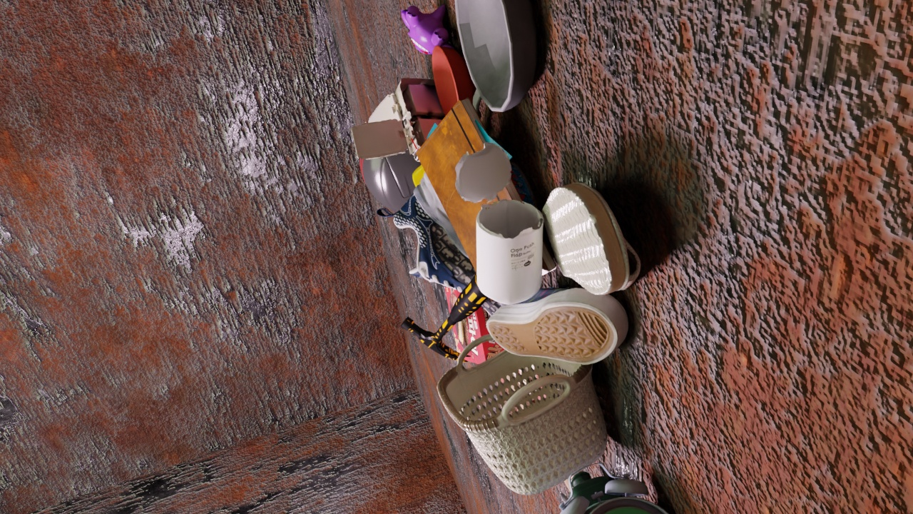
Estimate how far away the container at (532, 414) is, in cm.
85.8
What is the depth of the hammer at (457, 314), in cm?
96.4
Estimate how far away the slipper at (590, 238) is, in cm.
64.2
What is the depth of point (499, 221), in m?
0.693
